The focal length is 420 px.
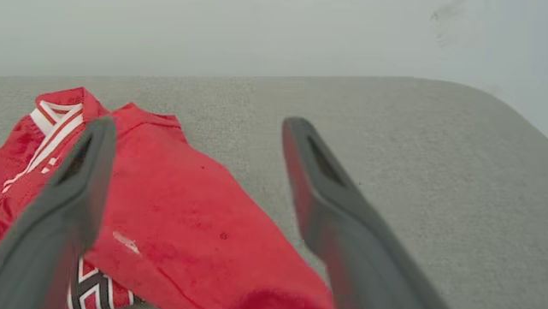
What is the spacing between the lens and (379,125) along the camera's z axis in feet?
1.379

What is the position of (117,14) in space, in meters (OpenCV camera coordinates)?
(-0.234, -0.211, 0.585)

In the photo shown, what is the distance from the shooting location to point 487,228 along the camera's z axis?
0.333 meters

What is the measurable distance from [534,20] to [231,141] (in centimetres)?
56.8

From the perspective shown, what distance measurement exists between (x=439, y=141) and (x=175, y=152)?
25.3cm

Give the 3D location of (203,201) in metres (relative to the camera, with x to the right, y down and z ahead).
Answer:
(-0.042, 0.028, 0.250)

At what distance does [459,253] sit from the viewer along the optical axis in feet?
1.018

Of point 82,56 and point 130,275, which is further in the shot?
point 82,56

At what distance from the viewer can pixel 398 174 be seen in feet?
1.202

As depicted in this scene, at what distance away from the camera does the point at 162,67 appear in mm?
649

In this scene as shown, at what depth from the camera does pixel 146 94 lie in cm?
43.1

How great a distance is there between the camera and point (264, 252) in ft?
0.764

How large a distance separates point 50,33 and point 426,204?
1.847ft

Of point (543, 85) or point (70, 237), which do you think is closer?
point (70, 237)

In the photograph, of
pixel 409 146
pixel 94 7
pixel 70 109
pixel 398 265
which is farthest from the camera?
pixel 94 7

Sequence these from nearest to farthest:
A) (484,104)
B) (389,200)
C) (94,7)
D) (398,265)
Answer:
(398,265) → (389,200) → (484,104) → (94,7)

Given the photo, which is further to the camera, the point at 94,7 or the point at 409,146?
the point at 94,7

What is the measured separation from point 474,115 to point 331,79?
148 mm

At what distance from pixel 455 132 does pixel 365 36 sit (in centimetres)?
28.5

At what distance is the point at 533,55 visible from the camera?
0.724 metres

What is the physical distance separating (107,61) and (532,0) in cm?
65.0

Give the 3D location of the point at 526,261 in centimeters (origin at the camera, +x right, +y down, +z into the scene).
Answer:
(16.2, 6.8, 31.4)

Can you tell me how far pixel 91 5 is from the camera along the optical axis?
0.569m
